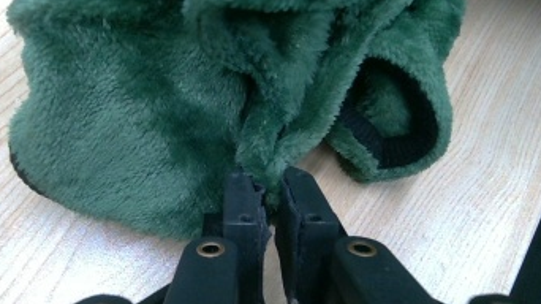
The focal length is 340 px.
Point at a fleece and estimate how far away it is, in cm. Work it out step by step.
Location: (195, 79)
Edges: (18, 111), (450, 111)
Apparent size = 450 − 18 = 432 px
Real size ≈ 12.6 cm
Distance = focal length × real size / apparent size = 340 × 12.6 / 432 = 9.9 cm
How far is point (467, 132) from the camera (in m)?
0.147
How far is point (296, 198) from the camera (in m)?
0.080
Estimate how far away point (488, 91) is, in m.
0.155
